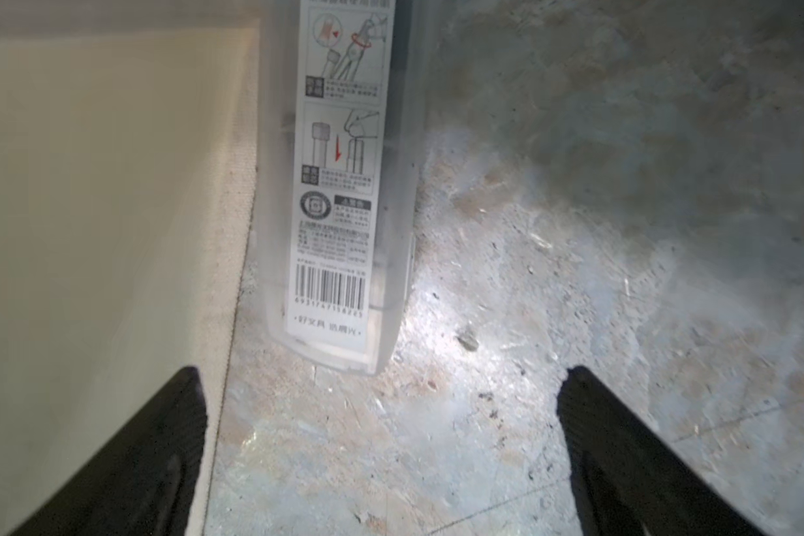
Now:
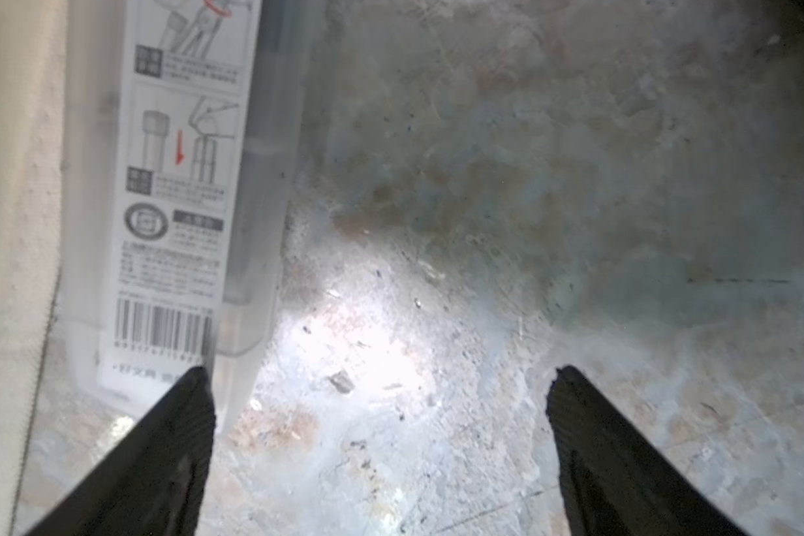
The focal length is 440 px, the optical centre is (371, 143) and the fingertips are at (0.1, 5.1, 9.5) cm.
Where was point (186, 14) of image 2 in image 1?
[340, 50]
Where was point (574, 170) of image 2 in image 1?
[666, 144]
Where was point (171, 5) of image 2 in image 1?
[329, 45]
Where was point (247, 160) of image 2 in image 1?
[386, 154]
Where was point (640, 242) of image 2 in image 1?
[739, 205]
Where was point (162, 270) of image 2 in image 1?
[327, 242]
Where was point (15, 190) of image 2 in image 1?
[219, 191]
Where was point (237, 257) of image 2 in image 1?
[381, 230]
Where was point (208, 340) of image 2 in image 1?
[362, 297]
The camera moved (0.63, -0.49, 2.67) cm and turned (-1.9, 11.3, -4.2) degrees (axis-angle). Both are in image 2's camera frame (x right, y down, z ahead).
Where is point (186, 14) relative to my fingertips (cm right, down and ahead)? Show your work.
Same point in image 1: (340, 50)
Lens distortion: small
With the camera's turn undone = (340, 50) rotated by (1.9, -11.3, 4.2) degrees = (258, 26)
Shift in x = 258 − 186 = 72 px
Pixels from centre = 258 − 371 = -113 px
Depth = (focal length × move right − pixels from centre × move ahead) ÷ shift = (440 × 0.63 − (-113) × 2.67) ÷ 72 = (277.2 − (-301.71)) ÷ 72 = 578.91 ÷ 72 = 8.0 cm
Right of the camera ≈ -3.4 cm
Down from the camera ≈ -2.2 cm
From the fingertips = (right, down, depth) − fingertips = (-3.4, -2.2, 8.0) − (0.1, 5.1, 9.5) = (-3.5, -7.3, -1.5) cm
Between the fingers? no
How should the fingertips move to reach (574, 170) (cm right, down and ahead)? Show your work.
Same point in image 1: (666, 144)
Lens distortion: small, but non-square pixels can throw off triangulation
Depth by eye ≈ 10.2 cm
Right of the camera = (x − centre x) × depth ÷ focal length = (574 − 371) × 10.2 ÷ 440 = 4.7 cm
Down from the camera = (y − centre y) × depth ÷ focal length = (170 − 143) × 10.2 ÷ 440 = 0.6 cm
From the fingertips = (right, down, depth) − fingertips = (4.7, 0.6, 10.2) − (0.1, 5.1, 9.5) = (4.6, -4.5, 0.7) cm
Between the fingers? no
